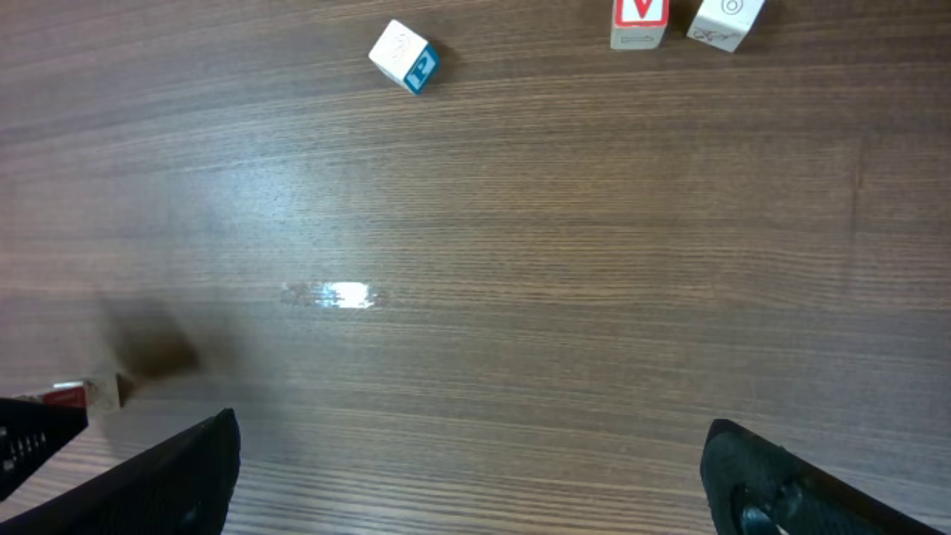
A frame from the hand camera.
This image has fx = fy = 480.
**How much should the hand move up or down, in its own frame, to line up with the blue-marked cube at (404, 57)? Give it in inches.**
up by 2.6

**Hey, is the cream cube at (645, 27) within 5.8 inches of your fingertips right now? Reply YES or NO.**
NO

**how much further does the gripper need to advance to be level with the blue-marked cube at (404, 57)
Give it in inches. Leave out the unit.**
10.7

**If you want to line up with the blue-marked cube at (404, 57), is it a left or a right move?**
left

